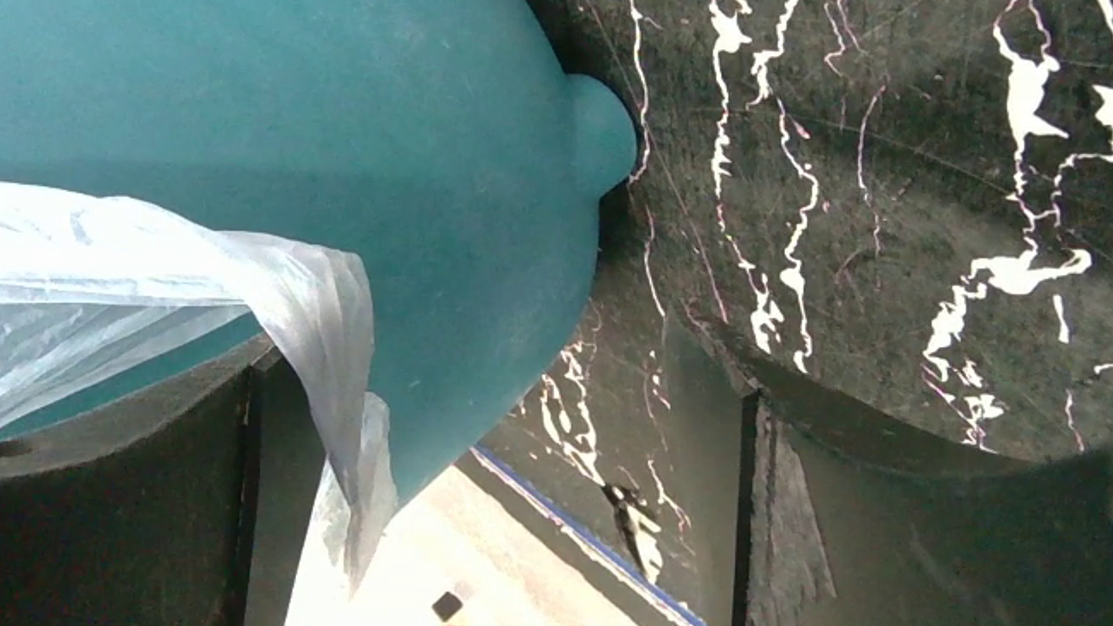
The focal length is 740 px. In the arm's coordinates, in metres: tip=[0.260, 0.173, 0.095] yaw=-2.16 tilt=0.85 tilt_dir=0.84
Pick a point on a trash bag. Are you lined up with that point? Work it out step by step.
Trash bag: pixel (2, 289)
Where the gripper would land if it went straight down: (748, 147)
Error right in the picture ≈ -0.038 m
Error up in the picture ≈ 0.029 m (as if seen from straight overhead; perspective puts the point's pixel below the landing spot)
Picture right, in the arm's axes = (cos(yaw), sin(yaw)) = (cos(-2.16), sin(-2.16)) = (-0.556, -0.831)
Picture up, in the arm's axes = (-sin(yaw), cos(yaw)) = (0.831, -0.556)
Move = error right · picture right + error up · picture up = -0.038 · (-0.556, -0.831) + 0.029 · (0.831, -0.556) = (0.045, 0.015) m
Goal = tip + move = (0.260, 0.173) + (0.045, 0.015) = (0.305, 0.188) m
Distance to move = √(0.045² + 0.015²) = 0.047 m
Lined up (within 0.02 m)? 0.047 ≥ 0.02, so no
